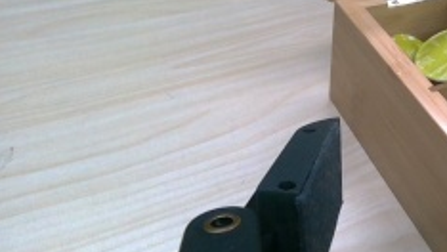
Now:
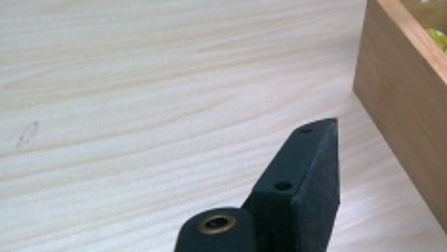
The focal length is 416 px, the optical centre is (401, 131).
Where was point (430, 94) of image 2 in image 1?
[397, 100]
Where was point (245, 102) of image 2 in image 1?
[221, 116]
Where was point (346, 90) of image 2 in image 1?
[323, 99]
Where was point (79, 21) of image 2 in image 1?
[55, 44]
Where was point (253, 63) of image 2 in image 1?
[229, 77]
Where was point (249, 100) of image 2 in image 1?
[225, 114]
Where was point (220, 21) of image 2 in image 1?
[197, 37]
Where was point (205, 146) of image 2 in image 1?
[181, 162]
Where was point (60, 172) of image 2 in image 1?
[35, 196]
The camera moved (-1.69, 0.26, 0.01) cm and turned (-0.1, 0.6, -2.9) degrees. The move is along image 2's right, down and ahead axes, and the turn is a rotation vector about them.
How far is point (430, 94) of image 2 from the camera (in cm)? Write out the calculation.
In image 1: (397, 100)
Lens distortion: small
Corrected for the turn = (397, 100) rotated by (0.1, -0.6, 2.9) degrees = (394, 99)
Parallax in x = 394 − 430 = -36 px
Pixels from centre = 394 − 401 = -7 px
Depth = (focal length × move right − pixels from centre × move ahead) / parallax = (416 × (-1.69) − (-7) × 0.01) / (-36) = (-703.04 − (-0.07)) / (-36) = -702.97 / (-36) = 19.5 cm
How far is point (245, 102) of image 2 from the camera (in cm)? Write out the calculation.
In image 1: (221, 116)
Lens distortion: small
Corrected for the turn = (221, 116) rotated by (0.1, -0.6, 2.9) degrees = (217, 106)
Parallax in x = 217 − 245 = -28 px
Pixels from centre = 217 − 401 = -184 px
Depth = (focal length × move right − pixels from centre × move ahead) / parallax = (416 × (-1.69) − (-184) × 0.01) / (-28) = (-703.04 − (-1.84)) / (-28) = -701.2 / (-28) = 25.0 cm
